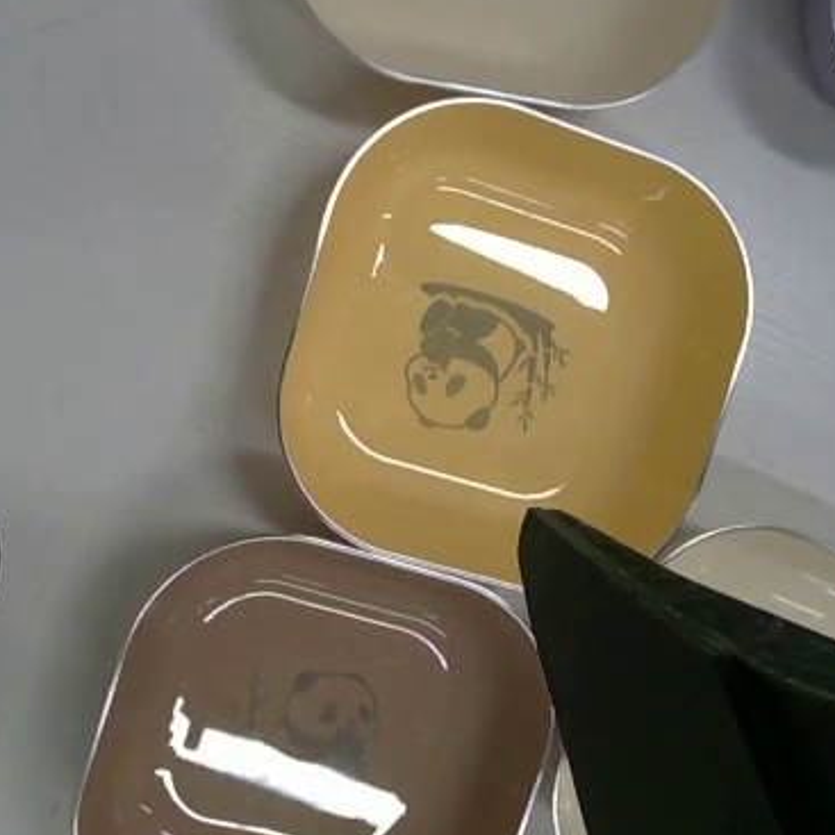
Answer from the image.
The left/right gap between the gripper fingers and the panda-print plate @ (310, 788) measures 14 millimetres to the right.
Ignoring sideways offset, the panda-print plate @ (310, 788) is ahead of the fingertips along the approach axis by 18 millimetres.
